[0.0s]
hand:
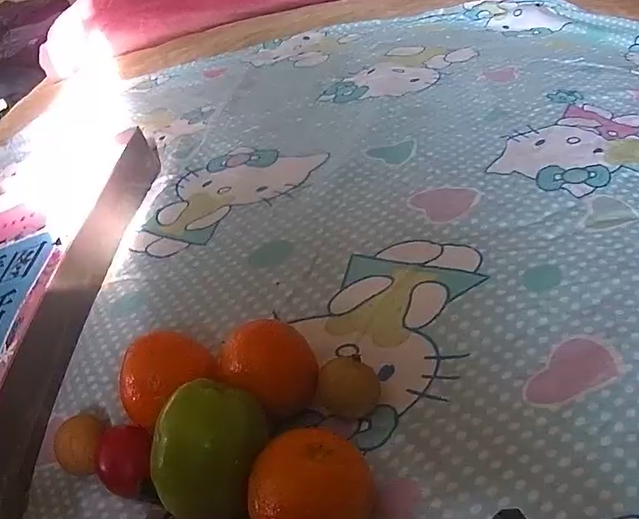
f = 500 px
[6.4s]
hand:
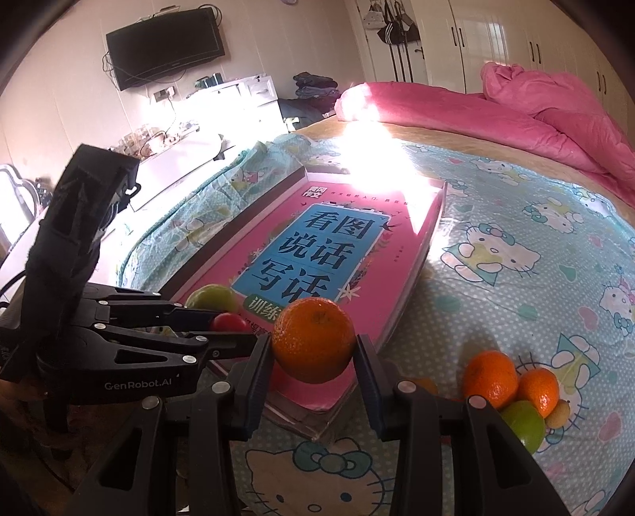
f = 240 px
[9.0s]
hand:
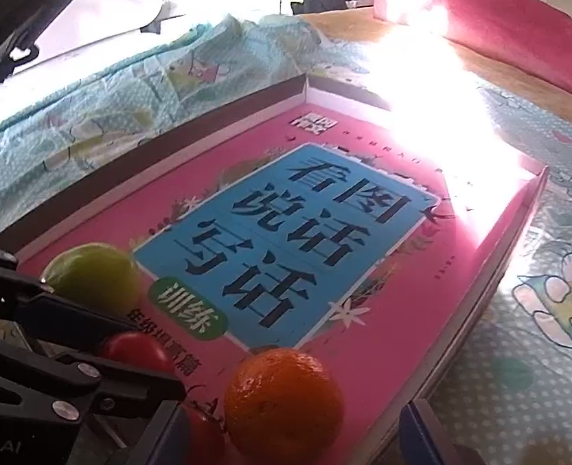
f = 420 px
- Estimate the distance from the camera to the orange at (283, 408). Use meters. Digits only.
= 0.12
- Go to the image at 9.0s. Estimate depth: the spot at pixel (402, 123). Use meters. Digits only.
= 0.33
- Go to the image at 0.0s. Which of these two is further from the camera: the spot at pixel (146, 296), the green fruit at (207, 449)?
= spot at pixel (146, 296)
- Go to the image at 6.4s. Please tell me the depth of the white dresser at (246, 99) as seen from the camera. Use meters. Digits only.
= 1.15
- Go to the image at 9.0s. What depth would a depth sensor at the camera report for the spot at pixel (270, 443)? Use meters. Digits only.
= 0.12
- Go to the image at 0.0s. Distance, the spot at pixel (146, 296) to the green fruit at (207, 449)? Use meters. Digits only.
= 0.13
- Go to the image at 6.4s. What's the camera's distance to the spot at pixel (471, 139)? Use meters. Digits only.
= 0.44
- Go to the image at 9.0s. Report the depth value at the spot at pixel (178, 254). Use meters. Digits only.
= 0.23
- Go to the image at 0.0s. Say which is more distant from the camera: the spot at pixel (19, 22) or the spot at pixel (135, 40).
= spot at pixel (19, 22)
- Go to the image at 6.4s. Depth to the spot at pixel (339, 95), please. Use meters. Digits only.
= 1.76
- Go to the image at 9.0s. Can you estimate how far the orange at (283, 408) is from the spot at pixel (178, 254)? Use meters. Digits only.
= 0.12
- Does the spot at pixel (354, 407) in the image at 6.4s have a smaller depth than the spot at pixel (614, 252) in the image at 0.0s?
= Yep.
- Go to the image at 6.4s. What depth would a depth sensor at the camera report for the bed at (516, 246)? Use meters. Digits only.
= 0.20
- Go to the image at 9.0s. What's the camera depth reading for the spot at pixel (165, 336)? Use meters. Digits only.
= 0.18
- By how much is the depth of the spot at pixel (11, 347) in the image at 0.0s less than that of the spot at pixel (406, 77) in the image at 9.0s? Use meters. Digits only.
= 0.21
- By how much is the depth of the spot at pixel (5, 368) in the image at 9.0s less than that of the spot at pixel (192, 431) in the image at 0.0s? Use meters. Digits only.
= 0.06
